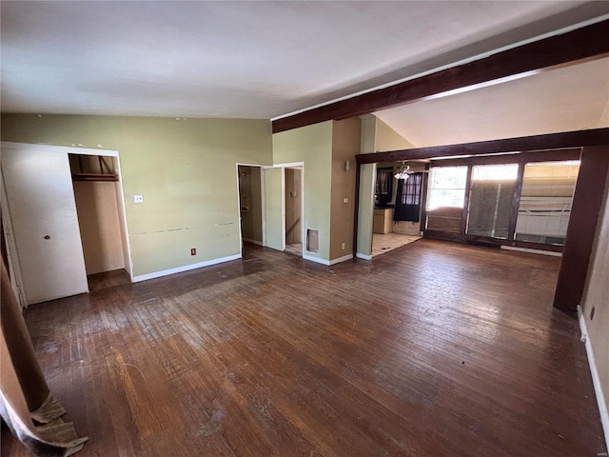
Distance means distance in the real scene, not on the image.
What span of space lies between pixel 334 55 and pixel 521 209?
6520 mm

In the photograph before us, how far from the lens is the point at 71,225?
3.55 metres

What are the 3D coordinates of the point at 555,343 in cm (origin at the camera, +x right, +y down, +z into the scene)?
(261, 119, 263)

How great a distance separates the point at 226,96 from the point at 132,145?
1.82 metres

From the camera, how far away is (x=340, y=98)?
13.9 feet

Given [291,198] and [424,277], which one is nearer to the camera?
[424,277]

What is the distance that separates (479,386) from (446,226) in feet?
20.2

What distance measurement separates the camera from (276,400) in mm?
1940

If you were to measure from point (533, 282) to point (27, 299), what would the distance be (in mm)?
7598

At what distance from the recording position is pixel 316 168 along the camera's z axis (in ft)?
16.5

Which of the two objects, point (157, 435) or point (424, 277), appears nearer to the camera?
point (157, 435)

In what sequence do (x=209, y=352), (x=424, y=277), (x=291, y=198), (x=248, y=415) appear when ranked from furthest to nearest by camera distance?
(x=291, y=198) → (x=424, y=277) → (x=209, y=352) → (x=248, y=415)

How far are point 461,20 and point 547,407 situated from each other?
3.02m

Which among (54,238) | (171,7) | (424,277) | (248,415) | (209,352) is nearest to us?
(171,7)

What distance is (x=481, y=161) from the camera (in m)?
6.59

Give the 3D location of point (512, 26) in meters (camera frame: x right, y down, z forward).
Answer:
(1.76, -1.71, 2.14)

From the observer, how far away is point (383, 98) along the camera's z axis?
3.65 metres

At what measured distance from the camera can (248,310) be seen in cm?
331

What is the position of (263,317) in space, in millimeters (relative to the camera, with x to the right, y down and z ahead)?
(-514, 1105, 3143)

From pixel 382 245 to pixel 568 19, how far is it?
5270 mm

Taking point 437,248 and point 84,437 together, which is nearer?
point 84,437

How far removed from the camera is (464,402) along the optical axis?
75.9 inches

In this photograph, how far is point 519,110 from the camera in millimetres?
3955
